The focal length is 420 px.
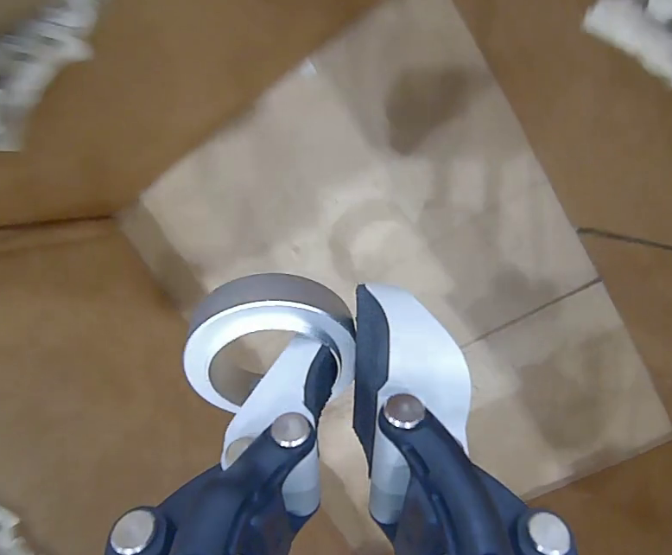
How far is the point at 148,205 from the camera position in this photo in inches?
10.35

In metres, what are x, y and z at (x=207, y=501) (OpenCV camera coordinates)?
(-0.022, 0.039, 0.071)

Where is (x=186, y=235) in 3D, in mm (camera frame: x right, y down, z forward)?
(-92, -22, 262)

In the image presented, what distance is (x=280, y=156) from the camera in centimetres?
24.0

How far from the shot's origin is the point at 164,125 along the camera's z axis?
0.20 metres

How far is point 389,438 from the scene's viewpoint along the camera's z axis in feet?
0.27

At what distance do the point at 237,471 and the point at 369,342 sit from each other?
0.04 metres

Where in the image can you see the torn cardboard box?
[552,10]

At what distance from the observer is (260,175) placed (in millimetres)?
244

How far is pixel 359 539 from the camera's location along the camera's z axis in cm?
28.9

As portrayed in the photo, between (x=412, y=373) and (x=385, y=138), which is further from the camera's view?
(x=385, y=138)

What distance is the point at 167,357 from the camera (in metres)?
0.25

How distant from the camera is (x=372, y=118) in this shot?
225 millimetres

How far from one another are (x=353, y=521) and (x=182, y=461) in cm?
13.7

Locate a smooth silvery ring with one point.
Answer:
(269, 297)

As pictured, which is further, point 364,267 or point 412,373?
point 364,267

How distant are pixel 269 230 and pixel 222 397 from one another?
139 mm

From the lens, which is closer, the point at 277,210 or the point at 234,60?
the point at 234,60

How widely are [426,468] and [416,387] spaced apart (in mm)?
19
